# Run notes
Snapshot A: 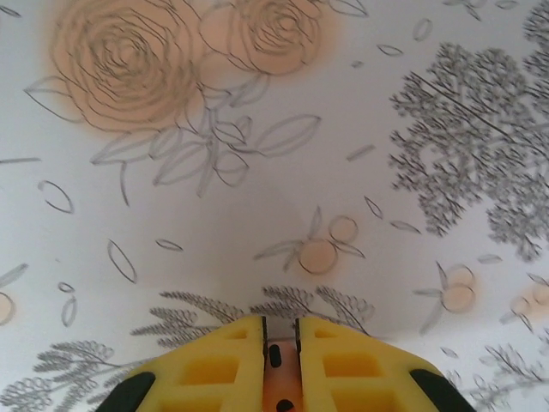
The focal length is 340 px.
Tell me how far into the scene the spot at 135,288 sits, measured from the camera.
0.094 m.
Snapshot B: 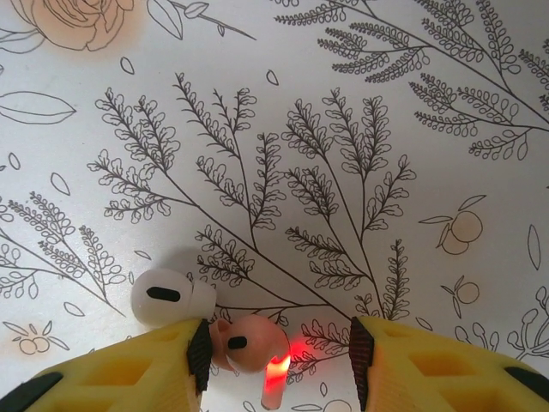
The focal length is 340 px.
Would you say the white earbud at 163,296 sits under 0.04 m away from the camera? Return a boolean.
False
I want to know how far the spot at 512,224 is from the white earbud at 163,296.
0.100 m.
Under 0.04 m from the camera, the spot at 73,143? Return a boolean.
False
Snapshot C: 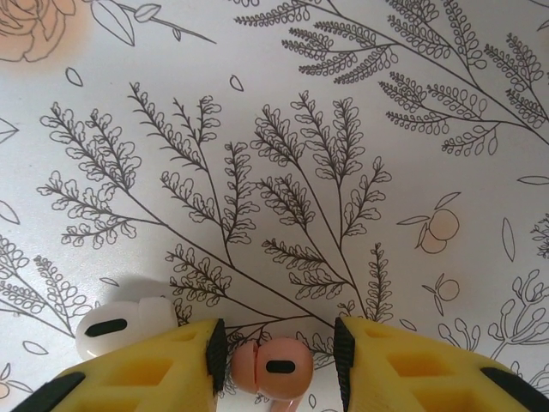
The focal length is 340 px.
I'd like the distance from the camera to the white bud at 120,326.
0.077 m.
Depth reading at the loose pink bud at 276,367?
0.087 m.
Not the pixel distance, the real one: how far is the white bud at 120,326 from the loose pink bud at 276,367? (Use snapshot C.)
0.040 m.
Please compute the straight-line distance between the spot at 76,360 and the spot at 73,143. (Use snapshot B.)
0.055 m.
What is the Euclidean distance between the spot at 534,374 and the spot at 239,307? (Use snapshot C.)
0.100 m.
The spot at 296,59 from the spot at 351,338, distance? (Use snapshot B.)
0.077 m.
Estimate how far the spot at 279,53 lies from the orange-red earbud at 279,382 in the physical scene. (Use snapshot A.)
0.091 m.
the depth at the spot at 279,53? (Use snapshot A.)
0.096 m.
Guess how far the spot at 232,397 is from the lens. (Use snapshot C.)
0.097 m.
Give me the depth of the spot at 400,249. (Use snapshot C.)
0.095 m.
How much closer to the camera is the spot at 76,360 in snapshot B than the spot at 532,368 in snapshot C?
0.040 m.
